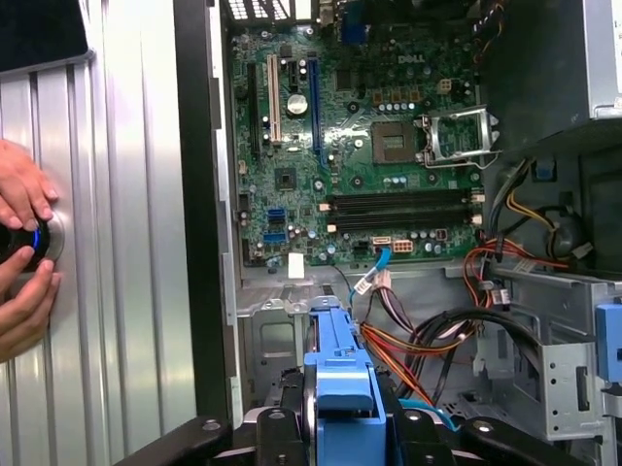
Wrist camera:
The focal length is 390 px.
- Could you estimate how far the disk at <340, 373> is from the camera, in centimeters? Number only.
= 12.7
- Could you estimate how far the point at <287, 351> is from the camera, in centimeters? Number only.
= 40.2
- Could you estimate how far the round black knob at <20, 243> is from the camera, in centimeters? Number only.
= 36.4
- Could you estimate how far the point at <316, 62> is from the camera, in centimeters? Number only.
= 38.2
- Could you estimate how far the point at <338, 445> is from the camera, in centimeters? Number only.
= 11.3
